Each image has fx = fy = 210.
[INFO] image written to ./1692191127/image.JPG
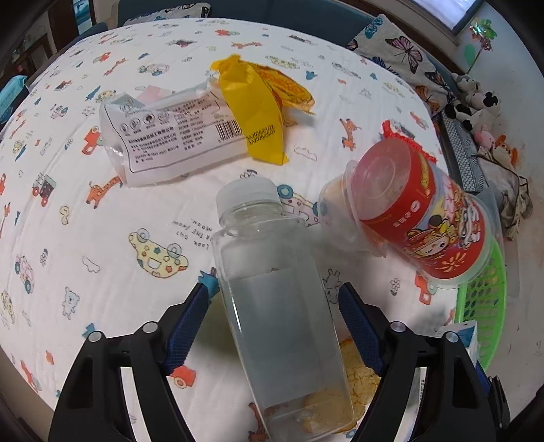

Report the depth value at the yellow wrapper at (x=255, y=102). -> 12.1 cm
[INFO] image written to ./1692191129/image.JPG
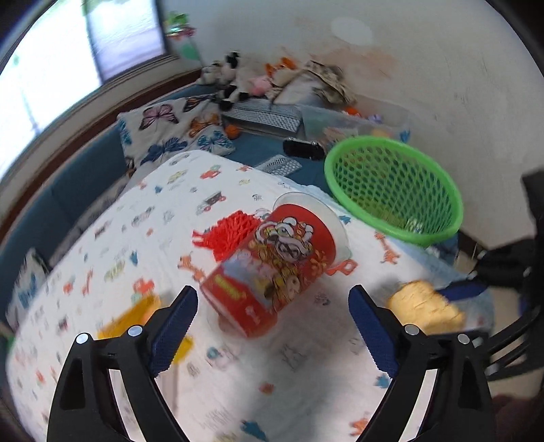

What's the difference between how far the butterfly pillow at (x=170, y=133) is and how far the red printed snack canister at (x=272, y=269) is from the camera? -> 73.6 cm
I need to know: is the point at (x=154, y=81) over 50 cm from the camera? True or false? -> True
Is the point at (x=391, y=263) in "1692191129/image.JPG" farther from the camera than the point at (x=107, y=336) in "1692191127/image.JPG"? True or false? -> True
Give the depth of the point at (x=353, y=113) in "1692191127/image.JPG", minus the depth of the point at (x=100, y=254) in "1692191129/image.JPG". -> -7.1 cm
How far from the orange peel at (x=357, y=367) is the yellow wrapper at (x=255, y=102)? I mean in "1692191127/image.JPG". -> 20.1 cm
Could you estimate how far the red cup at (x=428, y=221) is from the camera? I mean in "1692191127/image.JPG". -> 9.0 cm
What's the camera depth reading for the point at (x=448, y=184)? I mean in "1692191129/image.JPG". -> 28.6 cm
